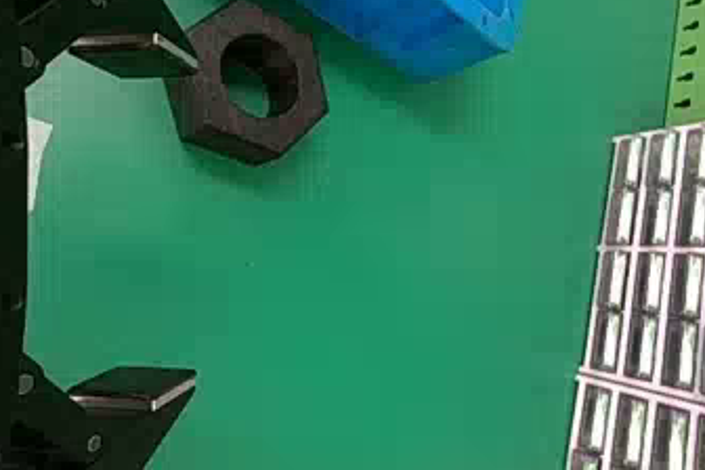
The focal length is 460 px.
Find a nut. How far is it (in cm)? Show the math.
Location: (303, 101)
Edge pixels: (220, 153), (281, 19)
Apparent size = √((281 − 220)² + (153 − 19)²) = 147 px
Actual size ≈ 9.2 cm
Distance from the camera = focal length × actual size / apparent size = 460 × 9.2 / 147 = 28.8 cm
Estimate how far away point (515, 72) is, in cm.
50.7
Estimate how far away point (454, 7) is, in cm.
30.1
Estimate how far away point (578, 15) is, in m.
0.590
